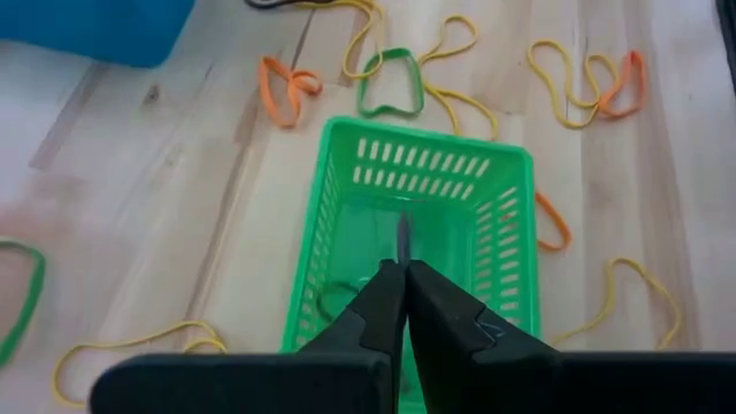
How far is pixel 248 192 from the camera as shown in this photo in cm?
23.3

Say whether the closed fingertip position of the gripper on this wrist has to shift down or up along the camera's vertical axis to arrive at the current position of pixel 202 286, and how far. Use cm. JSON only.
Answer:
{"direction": "down", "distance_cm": 2.4}

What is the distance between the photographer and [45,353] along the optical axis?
18.9 centimetres

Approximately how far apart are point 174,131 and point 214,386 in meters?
0.24

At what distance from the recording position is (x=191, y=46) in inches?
10.44

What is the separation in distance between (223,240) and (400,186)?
11.1 cm

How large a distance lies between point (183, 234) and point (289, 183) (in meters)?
0.07

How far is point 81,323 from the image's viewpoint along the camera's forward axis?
0.643ft

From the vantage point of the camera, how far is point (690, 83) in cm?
31.5

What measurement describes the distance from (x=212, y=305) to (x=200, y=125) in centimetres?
11.7

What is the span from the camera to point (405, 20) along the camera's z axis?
0.983 ft

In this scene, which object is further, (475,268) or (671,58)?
(671,58)

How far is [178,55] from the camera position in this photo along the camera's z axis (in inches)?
10.28

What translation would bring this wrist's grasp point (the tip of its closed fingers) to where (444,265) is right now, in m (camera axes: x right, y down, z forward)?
(0.035, 0.015, 0.122)

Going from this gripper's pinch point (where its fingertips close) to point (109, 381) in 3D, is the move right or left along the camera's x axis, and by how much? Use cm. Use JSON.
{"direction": "left", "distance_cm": 3.5}

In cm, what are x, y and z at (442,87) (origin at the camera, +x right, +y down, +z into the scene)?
(5.3, -9.2, 28.0)

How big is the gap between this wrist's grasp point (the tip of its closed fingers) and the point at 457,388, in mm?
48

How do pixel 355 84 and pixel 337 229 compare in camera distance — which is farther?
pixel 355 84

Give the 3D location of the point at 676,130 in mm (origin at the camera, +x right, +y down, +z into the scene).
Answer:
(244, -64, 294)

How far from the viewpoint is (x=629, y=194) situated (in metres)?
0.27

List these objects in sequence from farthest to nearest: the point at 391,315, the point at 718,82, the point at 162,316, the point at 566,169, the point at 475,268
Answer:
the point at 718,82, the point at 566,169, the point at 475,268, the point at 162,316, the point at 391,315

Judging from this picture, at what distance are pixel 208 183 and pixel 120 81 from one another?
3.90 inches

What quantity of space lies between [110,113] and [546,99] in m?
0.31

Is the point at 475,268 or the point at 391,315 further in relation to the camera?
the point at 475,268

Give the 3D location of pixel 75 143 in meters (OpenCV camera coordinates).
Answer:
(-0.185, -0.042, 0.230)

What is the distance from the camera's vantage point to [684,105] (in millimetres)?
305

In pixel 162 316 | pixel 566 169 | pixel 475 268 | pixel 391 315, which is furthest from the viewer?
pixel 566 169
